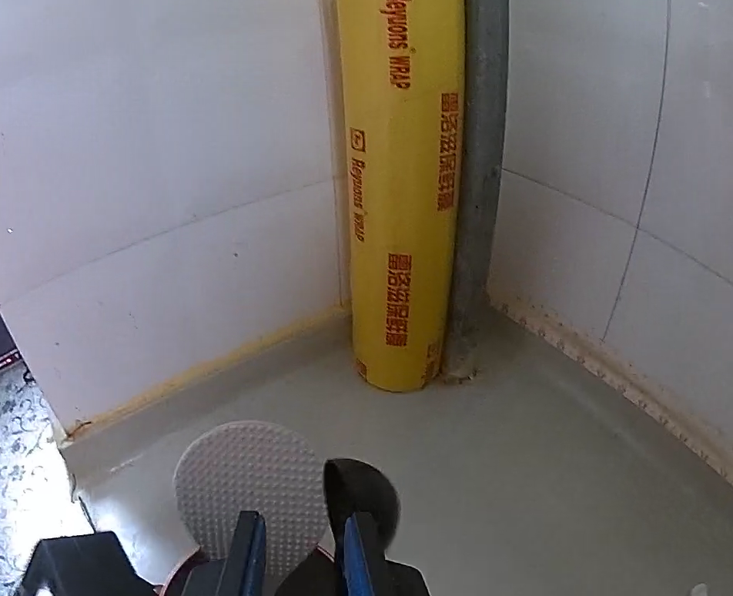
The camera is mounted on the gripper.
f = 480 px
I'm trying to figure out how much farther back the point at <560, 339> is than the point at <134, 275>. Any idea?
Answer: 5.1 in
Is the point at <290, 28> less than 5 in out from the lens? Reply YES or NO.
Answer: NO
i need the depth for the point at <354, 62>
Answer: 12.1 in
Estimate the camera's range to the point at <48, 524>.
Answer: 12.1 in
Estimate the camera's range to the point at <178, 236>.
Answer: 13.5 in
